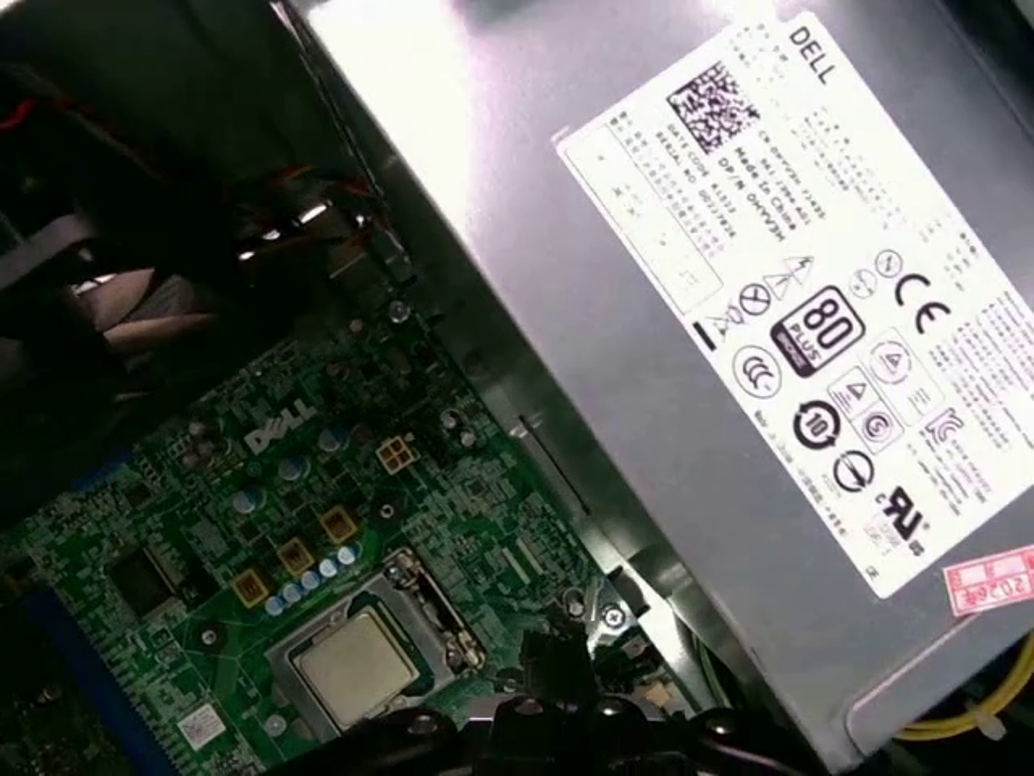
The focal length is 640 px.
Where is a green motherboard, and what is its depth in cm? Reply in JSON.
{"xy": [328, 548], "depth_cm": 22.4}
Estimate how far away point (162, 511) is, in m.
0.223
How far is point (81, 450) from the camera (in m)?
0.168
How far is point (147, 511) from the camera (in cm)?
22.3
